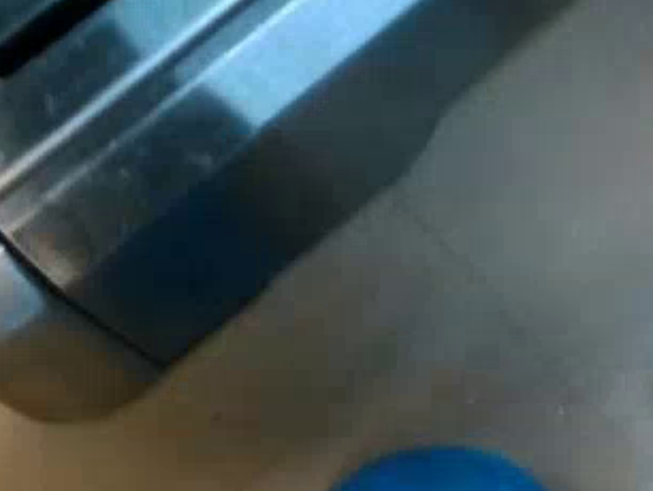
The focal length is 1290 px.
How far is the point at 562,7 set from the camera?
0.238m

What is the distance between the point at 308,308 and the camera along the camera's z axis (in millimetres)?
232

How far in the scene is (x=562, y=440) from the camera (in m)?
0.222

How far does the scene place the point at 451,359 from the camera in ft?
0.746

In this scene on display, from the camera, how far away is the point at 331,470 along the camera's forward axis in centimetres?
22.6

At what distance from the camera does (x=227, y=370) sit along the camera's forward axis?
23.2cm

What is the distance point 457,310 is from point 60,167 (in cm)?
7.8

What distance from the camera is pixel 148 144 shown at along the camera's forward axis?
7.26 inches

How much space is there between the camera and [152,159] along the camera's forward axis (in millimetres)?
184

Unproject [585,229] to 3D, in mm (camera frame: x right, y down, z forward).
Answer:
(46, -3, 229)

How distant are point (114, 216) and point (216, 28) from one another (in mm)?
30

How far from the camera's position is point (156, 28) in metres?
0.186

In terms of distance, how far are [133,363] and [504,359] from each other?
64 millimetres

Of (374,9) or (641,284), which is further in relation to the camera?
(641,284)

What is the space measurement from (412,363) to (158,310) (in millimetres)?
49

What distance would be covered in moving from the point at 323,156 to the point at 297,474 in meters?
0.060

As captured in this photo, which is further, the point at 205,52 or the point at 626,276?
the point at 626,276

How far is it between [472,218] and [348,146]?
0.038m

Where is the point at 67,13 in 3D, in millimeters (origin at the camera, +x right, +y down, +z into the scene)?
(-35, -32, 188)

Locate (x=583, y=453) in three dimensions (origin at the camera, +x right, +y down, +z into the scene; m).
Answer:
(0.045, 0.036, 0.221)

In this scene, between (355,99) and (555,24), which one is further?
(555,24)
